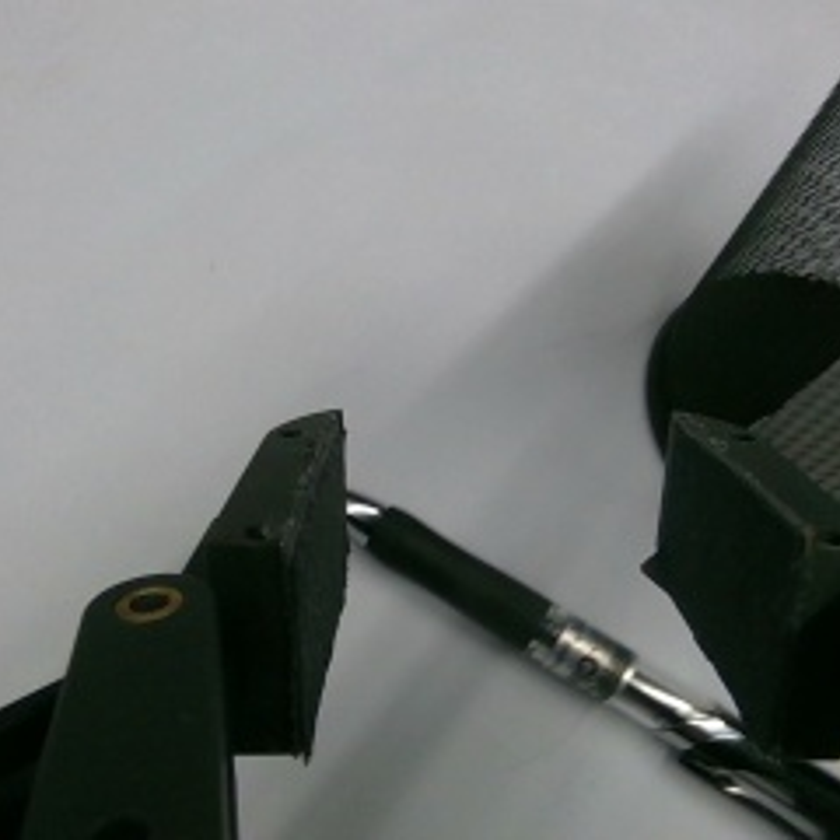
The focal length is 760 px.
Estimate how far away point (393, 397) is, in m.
0.180
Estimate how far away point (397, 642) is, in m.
0.154
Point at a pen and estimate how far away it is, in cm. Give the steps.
Location: (789, 792)
Edges: (585, 693), (617, 643)
Size in pixels = √((617 - 585)² + (693 - 643)²) = 59 px
Actual size ≈ 1.2 cm
Depth = focal length × actual size / size in pixels = 760 × 1.2 / 59 = 15.5 cm
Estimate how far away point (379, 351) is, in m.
0.185
